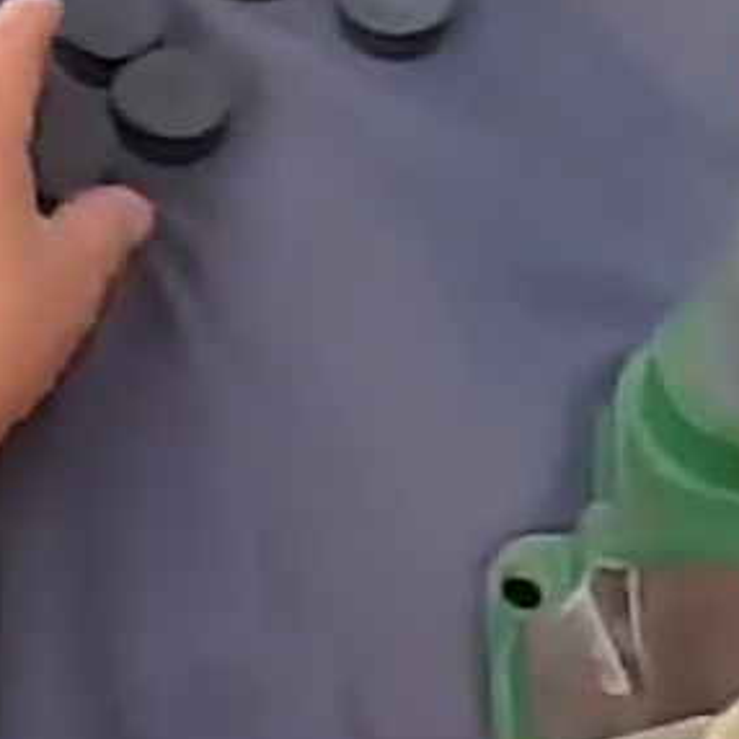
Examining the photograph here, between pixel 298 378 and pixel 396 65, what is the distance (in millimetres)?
113

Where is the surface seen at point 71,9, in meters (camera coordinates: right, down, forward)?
(-0.084, -0.102, 0.497)

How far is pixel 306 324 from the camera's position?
467 mm

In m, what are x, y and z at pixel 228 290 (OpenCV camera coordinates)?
(-0.037, -0.021, 0.468)

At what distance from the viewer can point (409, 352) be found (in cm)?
46.4

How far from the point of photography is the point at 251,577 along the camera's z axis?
1.388 feet

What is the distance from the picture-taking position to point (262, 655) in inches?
16.25

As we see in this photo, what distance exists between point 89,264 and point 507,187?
123 mm

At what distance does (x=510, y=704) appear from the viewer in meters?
0.408

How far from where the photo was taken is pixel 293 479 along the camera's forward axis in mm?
440

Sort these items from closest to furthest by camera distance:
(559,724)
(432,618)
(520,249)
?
(559,724)
(432,618)
(520,249)

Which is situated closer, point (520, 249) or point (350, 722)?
point (350, 722)

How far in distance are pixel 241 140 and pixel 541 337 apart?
10.1 centimetres

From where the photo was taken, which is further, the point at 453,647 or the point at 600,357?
the point at 600,357

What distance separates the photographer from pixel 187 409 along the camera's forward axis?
0.446 metres

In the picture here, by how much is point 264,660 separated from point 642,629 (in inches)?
3.30

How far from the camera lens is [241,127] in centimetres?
49.8

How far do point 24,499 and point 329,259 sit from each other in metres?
0.110

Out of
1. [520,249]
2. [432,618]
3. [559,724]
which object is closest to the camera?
[559,724]

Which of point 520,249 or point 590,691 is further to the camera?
point 520,249

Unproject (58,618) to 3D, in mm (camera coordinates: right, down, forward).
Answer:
(-70, 56, 405)

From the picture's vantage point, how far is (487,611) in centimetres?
42.3

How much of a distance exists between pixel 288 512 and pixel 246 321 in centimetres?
5.6
